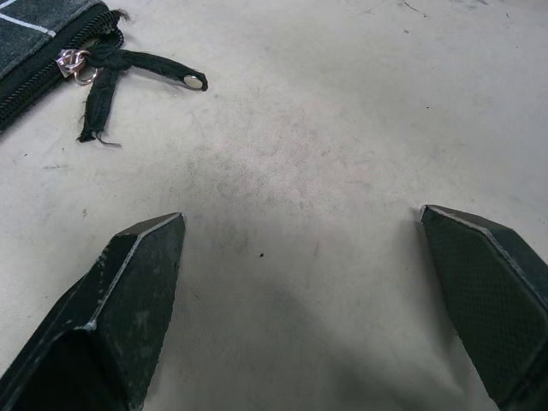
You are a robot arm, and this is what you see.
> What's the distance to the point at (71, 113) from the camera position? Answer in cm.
about 12.9 cm
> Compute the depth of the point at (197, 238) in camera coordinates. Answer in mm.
about 104 mm
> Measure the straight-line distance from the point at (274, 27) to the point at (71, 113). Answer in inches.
about 3.7 in
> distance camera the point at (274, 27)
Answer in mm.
about 152 mm
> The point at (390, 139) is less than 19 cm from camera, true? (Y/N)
Y
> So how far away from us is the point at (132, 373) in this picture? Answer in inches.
about 2.6 in
